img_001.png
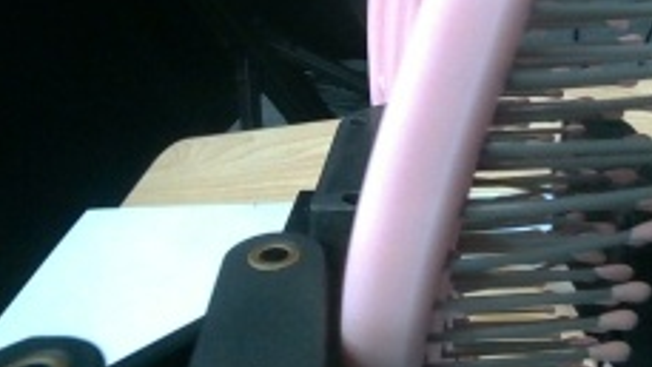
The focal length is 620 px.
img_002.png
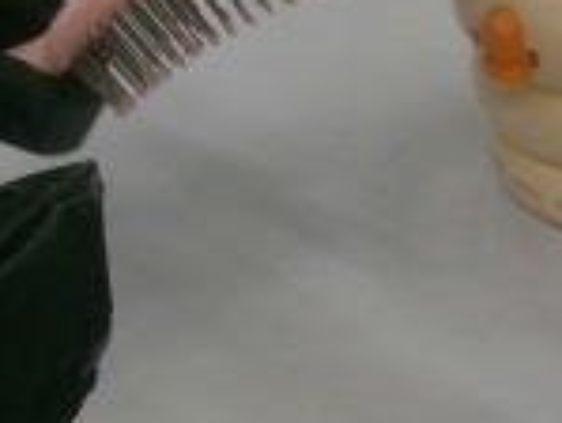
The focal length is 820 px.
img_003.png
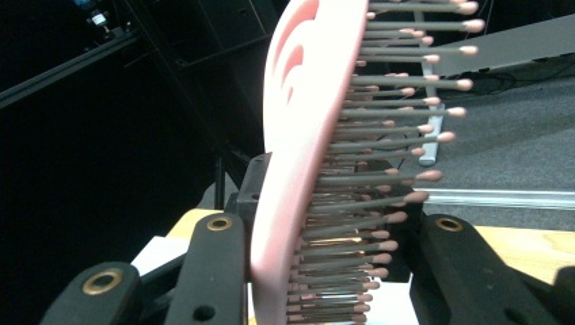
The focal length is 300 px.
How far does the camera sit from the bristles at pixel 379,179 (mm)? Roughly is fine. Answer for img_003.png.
roughly 69 mm
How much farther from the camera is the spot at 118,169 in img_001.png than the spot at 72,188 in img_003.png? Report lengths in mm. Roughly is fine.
288 mm
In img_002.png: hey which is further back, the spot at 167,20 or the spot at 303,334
the spot at 303,334
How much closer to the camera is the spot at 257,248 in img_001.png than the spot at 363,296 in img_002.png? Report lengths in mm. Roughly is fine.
218 mm
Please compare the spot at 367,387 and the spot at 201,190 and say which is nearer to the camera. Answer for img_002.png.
the spot at 367,387
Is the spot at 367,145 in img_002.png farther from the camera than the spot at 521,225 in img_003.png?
no
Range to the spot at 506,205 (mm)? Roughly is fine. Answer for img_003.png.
roughly 1028 mm
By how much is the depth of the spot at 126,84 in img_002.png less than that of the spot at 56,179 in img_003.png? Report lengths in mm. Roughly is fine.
777 mm
